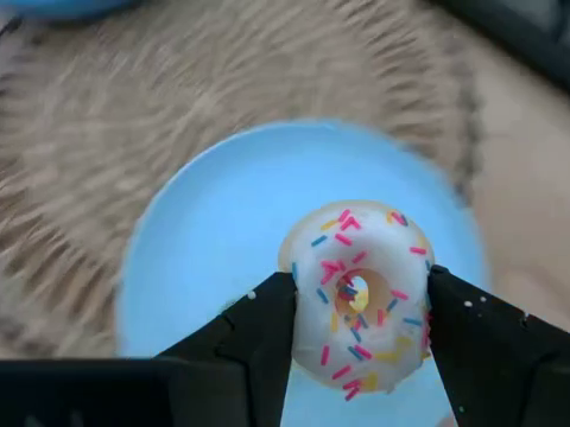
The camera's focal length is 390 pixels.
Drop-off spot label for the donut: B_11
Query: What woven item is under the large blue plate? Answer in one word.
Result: Mat
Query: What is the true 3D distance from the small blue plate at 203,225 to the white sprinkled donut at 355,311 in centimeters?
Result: 14.8cm.
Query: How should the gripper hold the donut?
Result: Gently, without squeezing hard
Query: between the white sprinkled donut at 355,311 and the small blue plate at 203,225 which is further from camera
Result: The small blue plate.
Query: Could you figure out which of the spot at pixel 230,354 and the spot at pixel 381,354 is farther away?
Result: The spot at pixel 381,354.
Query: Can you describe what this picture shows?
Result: A black gripper holds a white donut with colorful sprinkles over a light blue plate on a woven mat.
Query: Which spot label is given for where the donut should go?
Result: B_11
